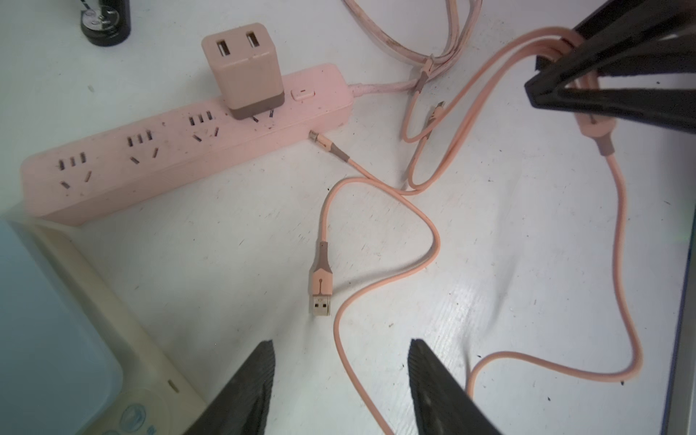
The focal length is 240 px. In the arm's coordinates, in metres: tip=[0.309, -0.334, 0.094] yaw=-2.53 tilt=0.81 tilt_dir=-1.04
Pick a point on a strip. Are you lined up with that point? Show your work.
Strip: at (169, 150)
Spot straight below the gripper: (335, 331)
Gap right in the image ≈ -0.119 m
Gap up in the image ≈ 0.113 m
Image right, in the arm's axes = (cos(yaw), sin(yaw)) = (cos(-2.53), sin(-2.53)) = (-0.819, -0.574)
Image up, in the arm's axes = (-sin(yaw), cos(yaw)) = (0.574, -0.819)
Move = gap right * image right + gap up * image up = -0.119 * (-0.819, -0.574) + 0.113 * (0.574, -0.819) = (0.162, -0.024) m
New position = tip + move = (0.309, -0.334) + (0.162, -0.024) = (0.471, -0.358) m
Length of the move = sqrt(0.162^2 + (-0.024)^2) = 0.164 m
Lined up (within 0.02 m)? 0.164 >= 0.02, so no
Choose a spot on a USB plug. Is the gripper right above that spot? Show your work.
USB plug: at (321, 297)
Spot straight below the gripper: (335, 331)
Gap right in the image ≈ -0.011 m
Gap up in the image ≈ 0.021 m
Image right, in the arm's axes = (cos(yaw), sin(yaw)) = (cos(-2.53), sin(-2.53)) = (-0.819, -0.574)
Image up, in the arm's axes = (-sin(yaw), cos(yaw)) = (0.574, -0.819)
Move = gap right * image right + gap up * image up = -0.011 * (-0.819, -0.574) + 0.021 * (0.574, -0.819) = (0.021, -0.011) m
New position = tip + move = (0.309, -0.334) + (0.021, -0.011) = (0.330, -0.345) m
Length of the move = sqrt(0.021^2 + (-0.011)^2) = 0.024 m
Lined up (within 0.02 m)? 0.024 >= 0.02, so no
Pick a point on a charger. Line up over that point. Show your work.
Charger: at (245, 71)
Spot straight below the gripper: (335, 331)
Gap right in the image ≈ -0.060 m
Gap up in the image ≈ 0.145 m
Image right, in the arm's axes = (cos(yaw), sin(yaw)) = (cos(-2.53), sin(-2.53)) = (-0.819, -0.574)
Image up, in the arm's axes = (-sin(yaw), cos(yaw)) = (0.574, -0.819)
Move = gap right * image right + gap up * image up = -0.060 * (-0.819, -0.574) + 0.145 * (0.574, -0.819) = (0.132, -0.084) m
New position = tip + move = (0.309, -0.334) + (0.132, -0.084) = (0.441, -0.418) m
Length of the move = sqrt(0.132^2 + (-0.084)^2) = 0.156 m
Lined up to begin with (within 0.02 m)? 0.156 >= 0.02, so no
